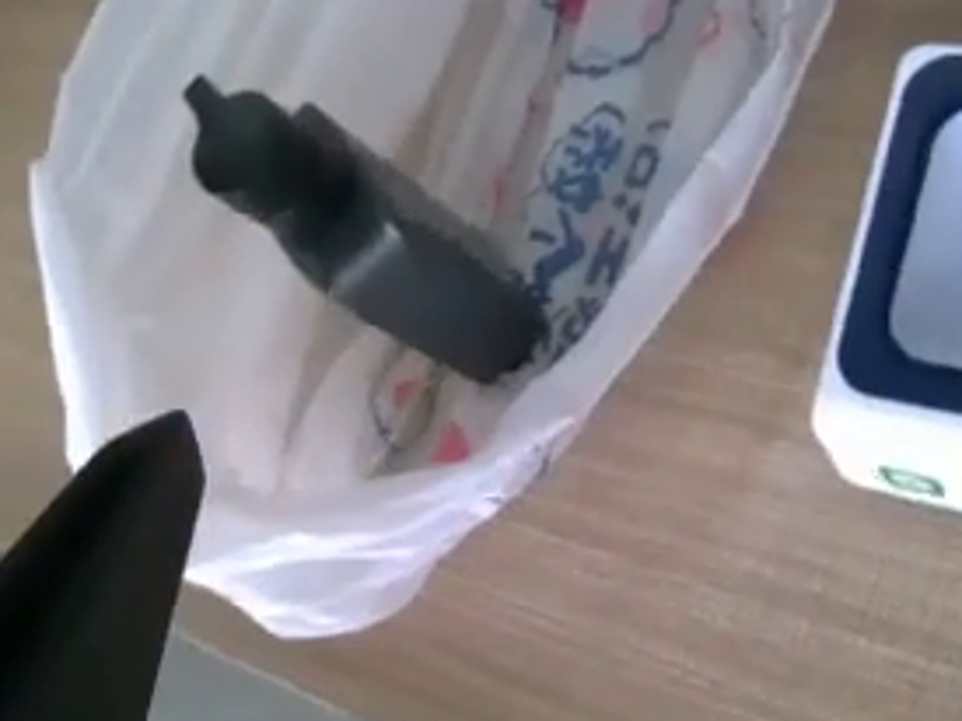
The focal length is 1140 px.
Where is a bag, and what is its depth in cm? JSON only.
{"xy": [547, 33], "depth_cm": 43.2}
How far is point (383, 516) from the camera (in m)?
0.329
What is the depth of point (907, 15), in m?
0.372
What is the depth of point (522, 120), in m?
0.429
